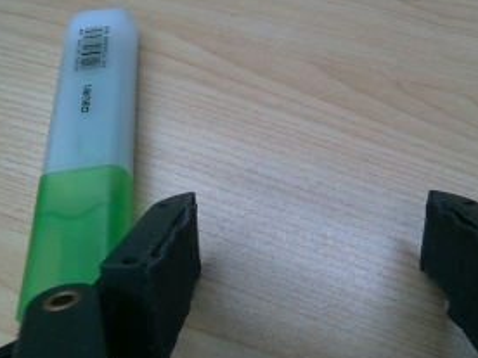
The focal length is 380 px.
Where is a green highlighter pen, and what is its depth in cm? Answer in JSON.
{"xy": [80, 225], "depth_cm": 9.6}
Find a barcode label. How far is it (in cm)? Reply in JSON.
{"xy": [90, 59], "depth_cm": 12.8}
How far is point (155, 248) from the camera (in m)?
0.07
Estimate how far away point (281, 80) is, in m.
0.14
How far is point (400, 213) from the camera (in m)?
0.12
